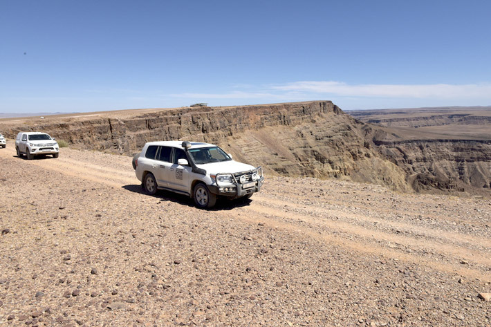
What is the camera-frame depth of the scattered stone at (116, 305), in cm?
455.5
